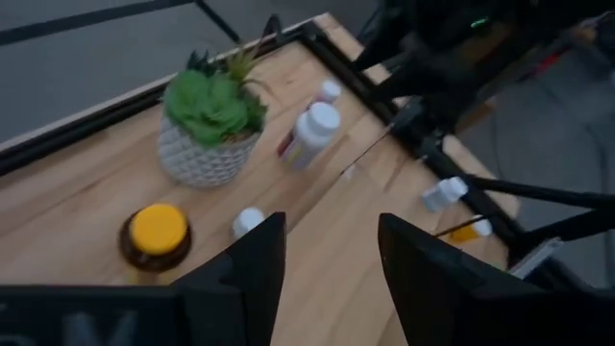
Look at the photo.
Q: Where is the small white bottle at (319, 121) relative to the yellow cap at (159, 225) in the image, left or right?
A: right
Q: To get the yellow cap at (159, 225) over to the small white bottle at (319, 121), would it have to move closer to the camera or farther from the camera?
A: farther
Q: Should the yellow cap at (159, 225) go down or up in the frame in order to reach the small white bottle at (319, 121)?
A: up
